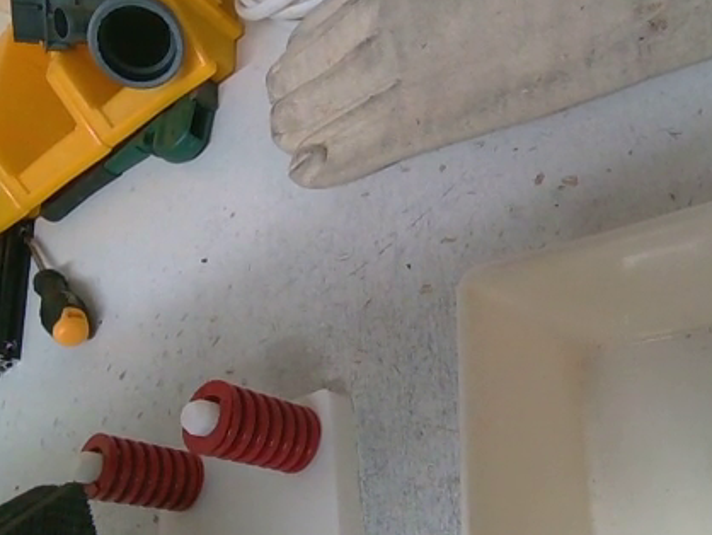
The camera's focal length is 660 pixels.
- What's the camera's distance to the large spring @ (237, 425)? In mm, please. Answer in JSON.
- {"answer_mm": 254}
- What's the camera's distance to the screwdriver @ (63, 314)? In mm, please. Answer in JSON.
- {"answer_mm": 455}
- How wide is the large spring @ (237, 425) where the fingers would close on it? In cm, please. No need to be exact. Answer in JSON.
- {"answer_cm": 3}
